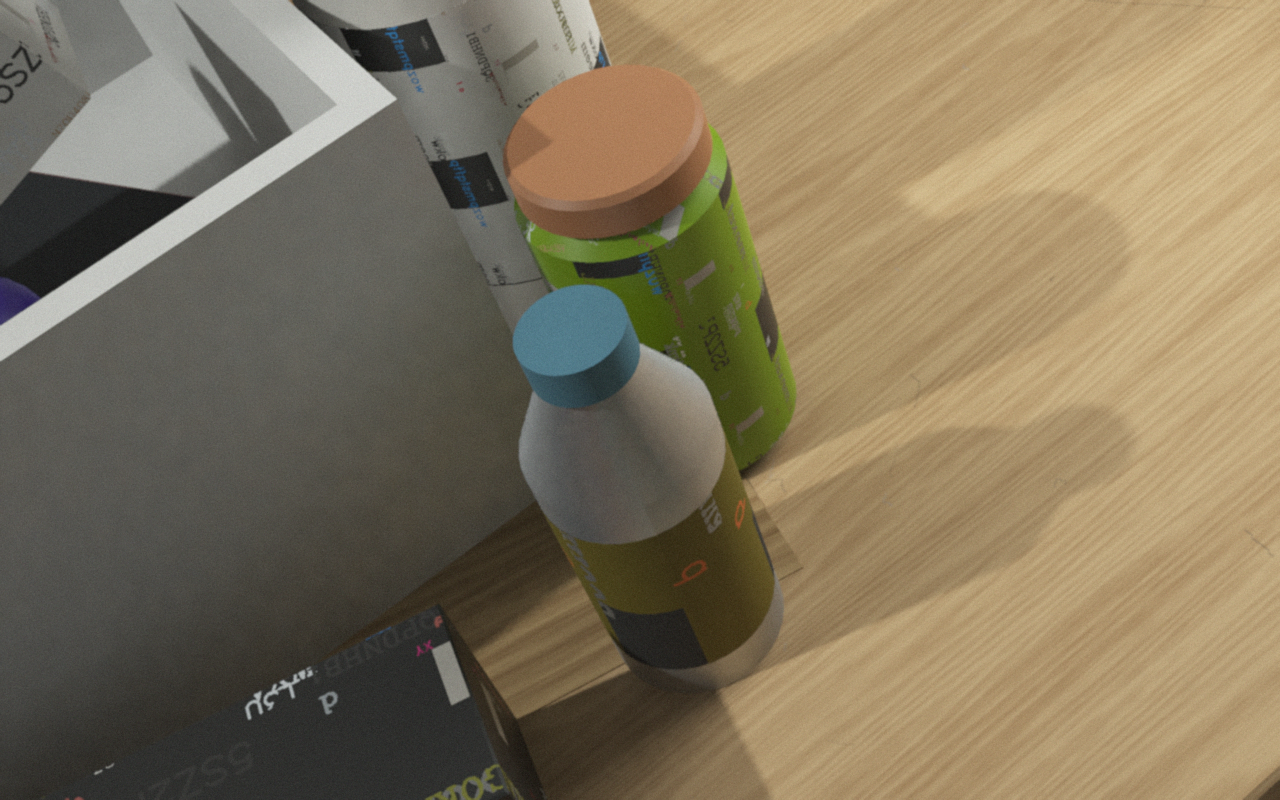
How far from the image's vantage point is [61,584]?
1.521 feet

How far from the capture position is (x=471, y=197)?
0.540 m

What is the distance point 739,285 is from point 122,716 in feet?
0.761

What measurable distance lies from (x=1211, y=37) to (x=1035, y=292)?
139 millimetres

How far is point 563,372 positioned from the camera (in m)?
0.402

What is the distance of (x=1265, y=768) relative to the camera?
438 millimetres

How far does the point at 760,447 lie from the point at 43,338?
228mm

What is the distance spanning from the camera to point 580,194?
0.450 meters

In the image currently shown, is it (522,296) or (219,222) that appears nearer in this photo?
(219,222)

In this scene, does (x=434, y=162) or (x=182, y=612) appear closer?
(x=182, y=612)

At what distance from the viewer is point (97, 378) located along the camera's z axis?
0.433 metres

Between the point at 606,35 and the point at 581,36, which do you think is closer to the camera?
the point at 581,36

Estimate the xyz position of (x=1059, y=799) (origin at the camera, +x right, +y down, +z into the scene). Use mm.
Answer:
(115, 109, 448)

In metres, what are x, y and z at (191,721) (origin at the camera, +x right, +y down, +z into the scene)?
(-0.144, 0.103, 0.524)

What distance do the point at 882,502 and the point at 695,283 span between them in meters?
0.104

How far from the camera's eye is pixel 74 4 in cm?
75.8

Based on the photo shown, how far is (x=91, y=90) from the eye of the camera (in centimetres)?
78.5
